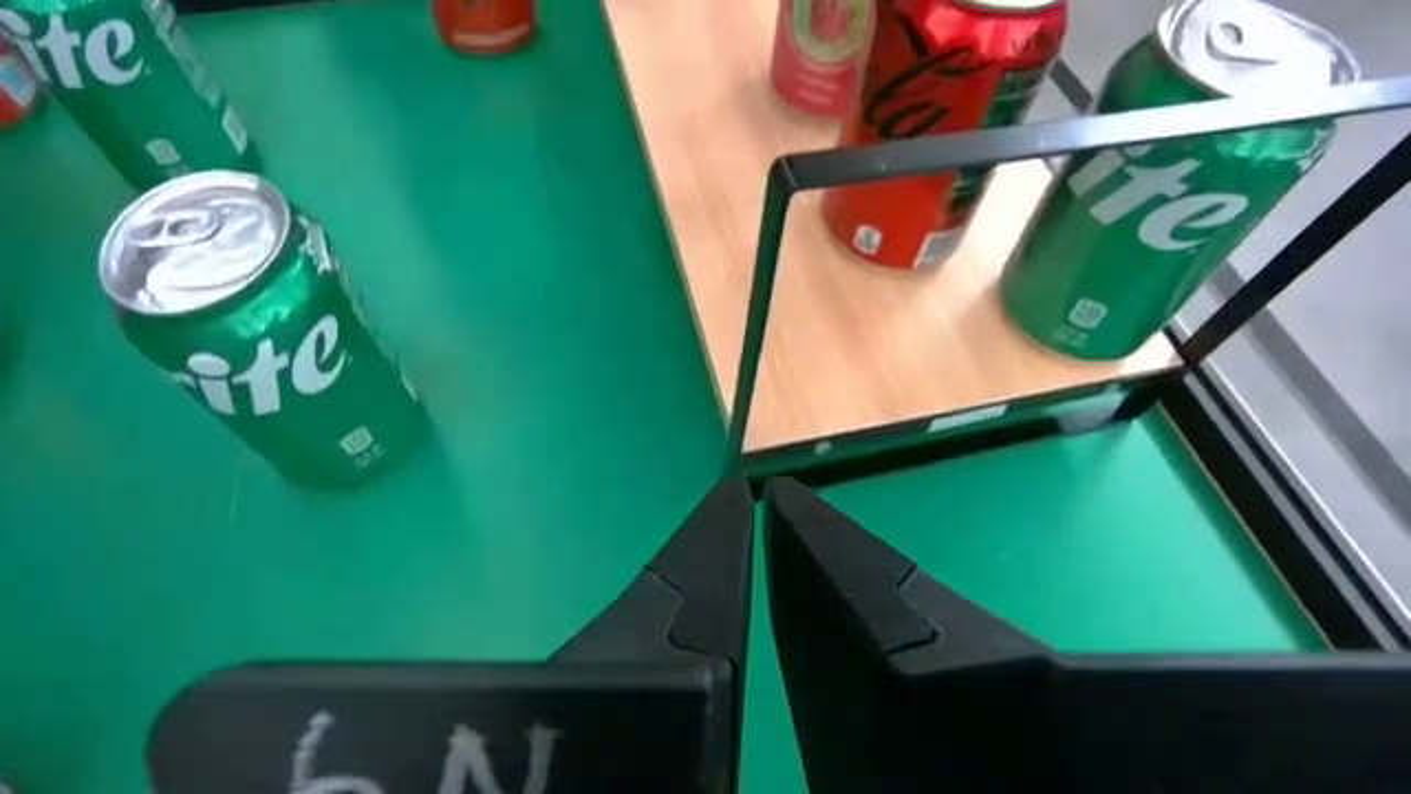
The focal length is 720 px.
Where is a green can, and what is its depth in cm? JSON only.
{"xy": [228, 290], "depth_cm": 20.4}
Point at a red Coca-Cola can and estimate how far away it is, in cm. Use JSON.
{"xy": [962, 56], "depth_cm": 22.5}
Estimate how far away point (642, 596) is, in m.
0.069
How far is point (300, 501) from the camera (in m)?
0.298
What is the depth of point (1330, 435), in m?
1.303
